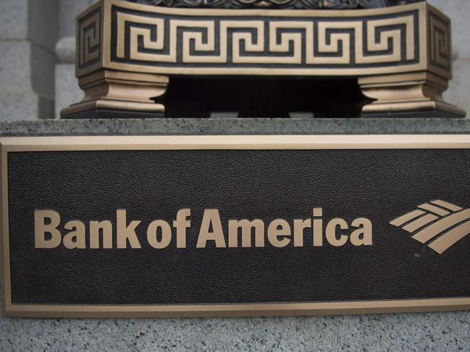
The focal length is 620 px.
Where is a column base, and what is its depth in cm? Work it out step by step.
Pixel: (119, 96)
Edge pixels: (60, 112), (165, 89)
Size in pixels = sqrt((165 - 60)^2 + (112 - 89)^2) = 107 px
True size: about 15.5 cm
Depth = focal length * true size / size in pixels = 620 * 15.5 / 107 = 89.8 cm
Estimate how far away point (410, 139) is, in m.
0.841
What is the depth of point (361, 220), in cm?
83.5
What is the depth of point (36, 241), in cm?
82.4
